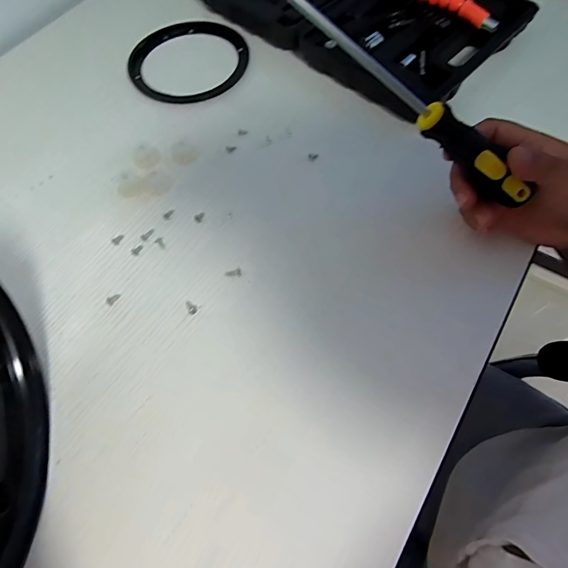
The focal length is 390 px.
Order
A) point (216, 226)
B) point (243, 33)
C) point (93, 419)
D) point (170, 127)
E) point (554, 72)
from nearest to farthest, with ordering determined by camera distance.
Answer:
point (93, 419) → point (216, 226) → point (170, 127) → point (243, 33) → point (554, 72)

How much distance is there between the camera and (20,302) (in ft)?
1.004

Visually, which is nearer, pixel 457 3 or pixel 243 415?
pixel 243 415

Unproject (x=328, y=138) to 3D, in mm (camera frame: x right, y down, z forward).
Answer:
(42, -138, 363)

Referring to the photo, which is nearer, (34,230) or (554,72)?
(34,230)

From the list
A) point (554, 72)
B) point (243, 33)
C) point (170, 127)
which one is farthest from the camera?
point (554, 72)

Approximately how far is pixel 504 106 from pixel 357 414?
0.610 meters

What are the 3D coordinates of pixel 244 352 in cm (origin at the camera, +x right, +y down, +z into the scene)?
(-3.0, 5.2, 30.0)

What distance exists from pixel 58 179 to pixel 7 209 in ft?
0.167

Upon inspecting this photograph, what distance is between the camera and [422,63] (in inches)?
15.19

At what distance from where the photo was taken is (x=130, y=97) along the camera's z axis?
0.412 m

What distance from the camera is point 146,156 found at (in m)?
0.359

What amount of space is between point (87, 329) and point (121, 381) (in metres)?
0.052

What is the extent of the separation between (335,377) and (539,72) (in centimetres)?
59.6

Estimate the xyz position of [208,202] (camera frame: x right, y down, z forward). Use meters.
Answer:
(-0.067, -0.072, 0.343)

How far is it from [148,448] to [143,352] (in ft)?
0.214

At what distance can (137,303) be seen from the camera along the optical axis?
304mm

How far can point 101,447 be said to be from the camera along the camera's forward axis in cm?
26.2

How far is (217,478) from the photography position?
0.274 metres

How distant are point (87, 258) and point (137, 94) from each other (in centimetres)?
20.1

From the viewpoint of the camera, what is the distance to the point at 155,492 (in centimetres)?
26.0

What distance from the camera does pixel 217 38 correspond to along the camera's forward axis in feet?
1.443

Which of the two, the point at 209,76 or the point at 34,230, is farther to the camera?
the point at 209,76
